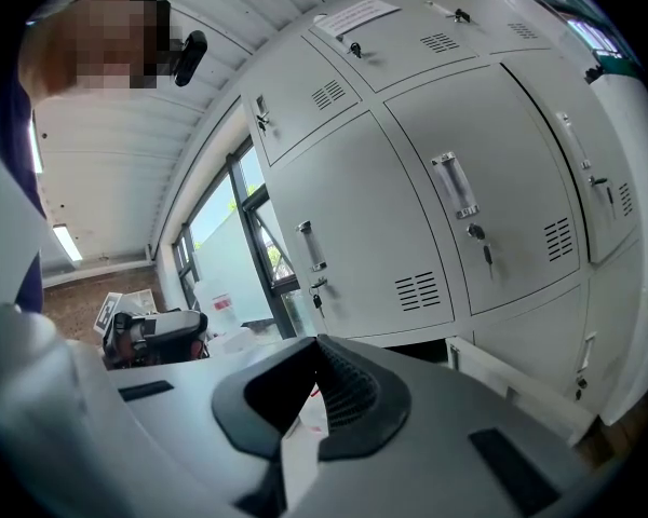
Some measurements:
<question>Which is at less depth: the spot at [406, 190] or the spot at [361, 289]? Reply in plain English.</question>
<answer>Looks like the spot at [406, 190].</answer>
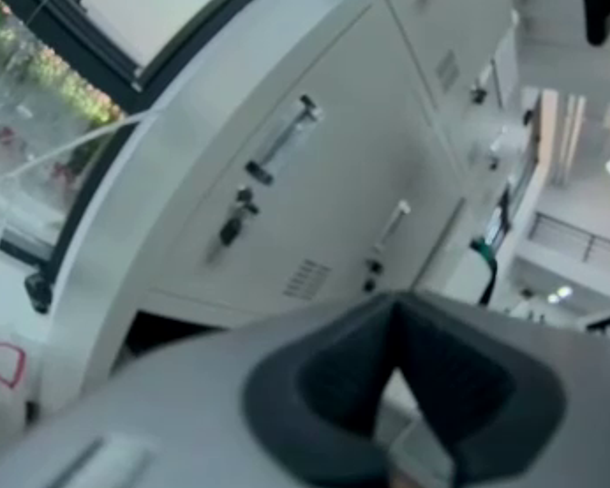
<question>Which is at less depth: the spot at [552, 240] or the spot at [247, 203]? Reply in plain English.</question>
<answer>Looks like the spot at [247, 203].</answer>
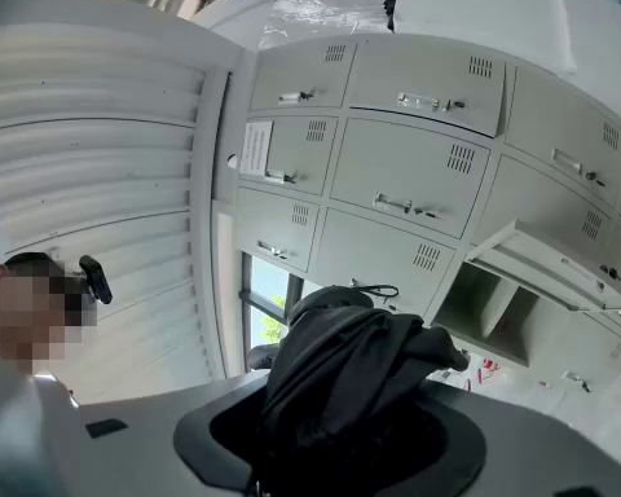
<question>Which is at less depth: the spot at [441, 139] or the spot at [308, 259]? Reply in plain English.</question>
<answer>Looks like the spot at [441, 139].</answer>
